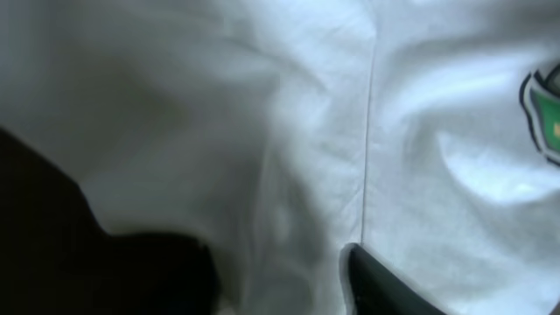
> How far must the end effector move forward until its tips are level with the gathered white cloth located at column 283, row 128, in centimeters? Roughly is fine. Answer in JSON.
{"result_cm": 4}
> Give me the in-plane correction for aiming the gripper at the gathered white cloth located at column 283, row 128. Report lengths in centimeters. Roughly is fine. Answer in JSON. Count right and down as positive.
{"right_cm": 0, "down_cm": -3}
